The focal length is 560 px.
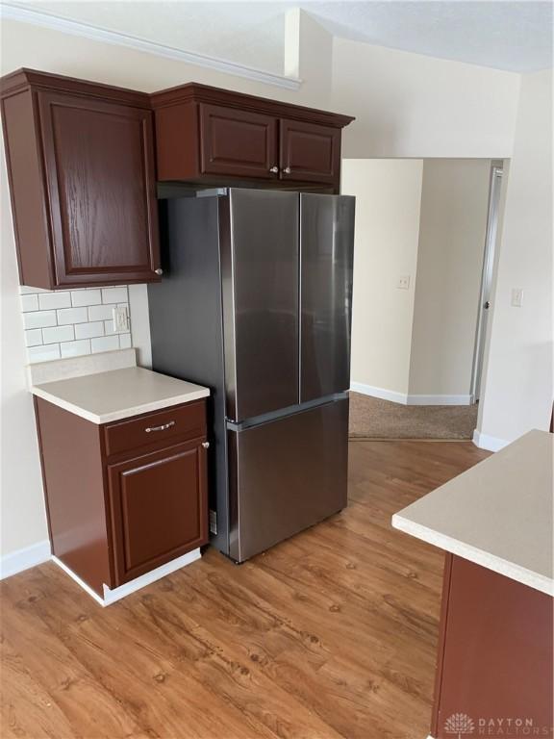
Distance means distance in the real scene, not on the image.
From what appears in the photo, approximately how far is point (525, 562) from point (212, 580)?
5.66 feet

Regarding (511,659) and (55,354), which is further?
(55,354)

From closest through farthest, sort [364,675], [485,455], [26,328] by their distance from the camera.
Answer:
[364,675] → [26,328] → [485,455]

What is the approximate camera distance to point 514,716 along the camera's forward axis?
130 centimetres

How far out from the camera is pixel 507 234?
3693 millimetres

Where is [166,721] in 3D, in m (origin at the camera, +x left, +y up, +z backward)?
(0.36, -1.15, -1.81)

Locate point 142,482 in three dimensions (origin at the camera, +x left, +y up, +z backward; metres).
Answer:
(0.56, -0.47, -2.32)

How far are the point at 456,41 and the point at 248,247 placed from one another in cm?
188

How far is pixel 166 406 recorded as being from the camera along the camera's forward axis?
2.33 meters

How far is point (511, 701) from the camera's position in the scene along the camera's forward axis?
129 cm

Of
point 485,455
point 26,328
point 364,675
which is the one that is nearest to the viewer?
point 364,675

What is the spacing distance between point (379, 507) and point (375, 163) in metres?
3.11

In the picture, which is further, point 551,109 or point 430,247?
point 430,247

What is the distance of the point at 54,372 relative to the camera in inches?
99.6

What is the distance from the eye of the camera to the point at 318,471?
2.93 m

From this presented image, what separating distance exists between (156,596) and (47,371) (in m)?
1.10

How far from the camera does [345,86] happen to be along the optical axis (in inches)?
135

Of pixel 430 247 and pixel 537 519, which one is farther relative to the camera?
pixel 430 247

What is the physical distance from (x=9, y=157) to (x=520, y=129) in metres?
3.04

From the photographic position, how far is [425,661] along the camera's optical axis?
81.4 inches

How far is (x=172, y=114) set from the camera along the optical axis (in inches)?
91.4

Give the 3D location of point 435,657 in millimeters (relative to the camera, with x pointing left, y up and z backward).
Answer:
(-593, -1080, -2086)

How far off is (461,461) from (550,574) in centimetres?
292
